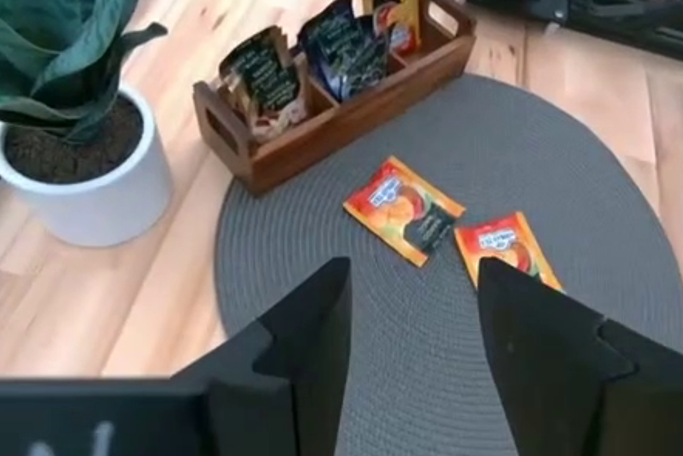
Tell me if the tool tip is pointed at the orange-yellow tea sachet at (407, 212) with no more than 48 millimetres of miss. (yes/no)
No
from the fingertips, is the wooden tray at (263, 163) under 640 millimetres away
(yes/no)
Yes
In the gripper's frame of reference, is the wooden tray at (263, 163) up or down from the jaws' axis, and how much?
Down: 44 millimetres
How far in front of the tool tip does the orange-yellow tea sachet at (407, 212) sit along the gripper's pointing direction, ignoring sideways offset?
Around 270 millimetres
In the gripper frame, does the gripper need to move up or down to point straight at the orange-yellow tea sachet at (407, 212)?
Down
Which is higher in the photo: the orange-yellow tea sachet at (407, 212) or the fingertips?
The orange-yellow tea sachet at (407, 212)
